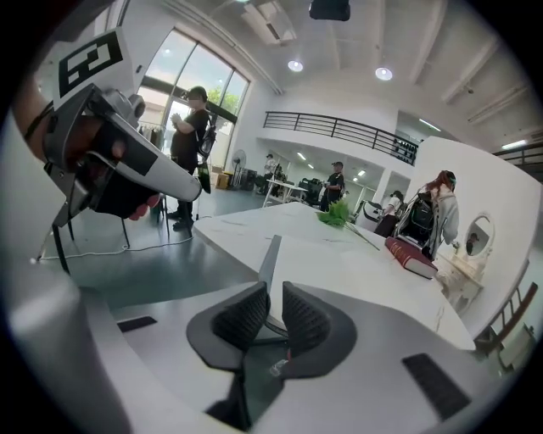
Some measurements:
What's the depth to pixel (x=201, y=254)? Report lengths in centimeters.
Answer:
About 113.8 cm
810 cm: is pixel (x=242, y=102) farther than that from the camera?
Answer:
No
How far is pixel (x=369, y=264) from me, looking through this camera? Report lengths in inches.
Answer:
About 10.8 in
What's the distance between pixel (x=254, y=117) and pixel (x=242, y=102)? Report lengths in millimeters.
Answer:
About 746 mm
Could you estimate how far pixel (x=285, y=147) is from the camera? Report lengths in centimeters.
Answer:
About 498.8 cm
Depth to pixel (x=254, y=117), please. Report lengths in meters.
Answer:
About 4.132 m
